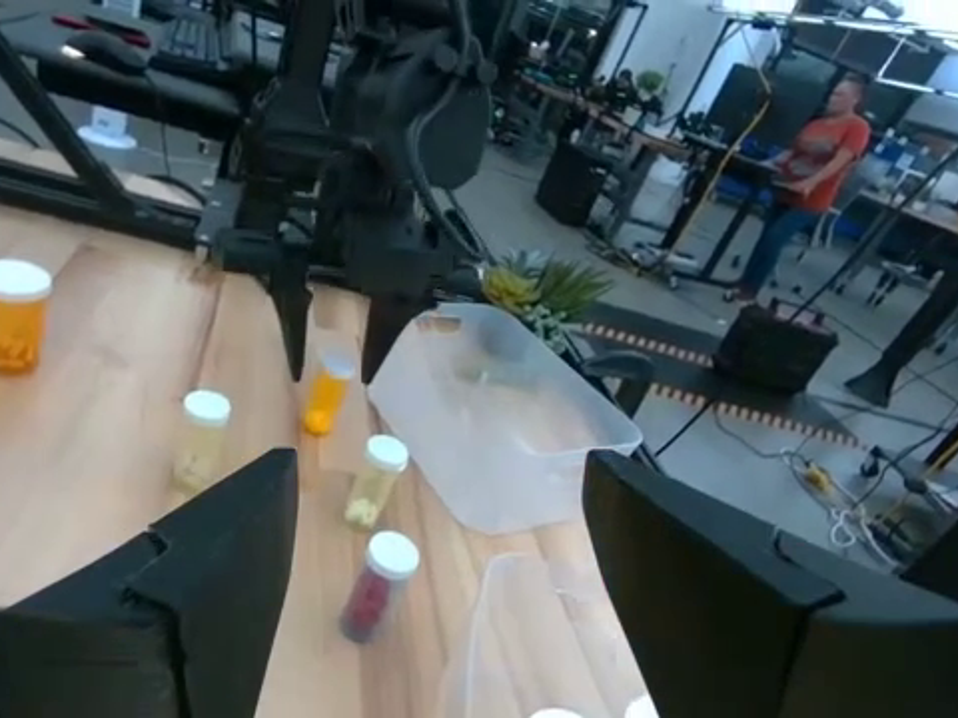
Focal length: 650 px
- How far are the pincers' tips from the slim bottle at (386, 449) (cm)? Number only.
= 28.6
- Gripper needs to go left or right to reach the orange medicine bottle at (8, 280)?
= left
- How far must the jaws travel forward to reach the level of the orange medicine bottle at (8, 280) (cm)? Number only.
= 29.9
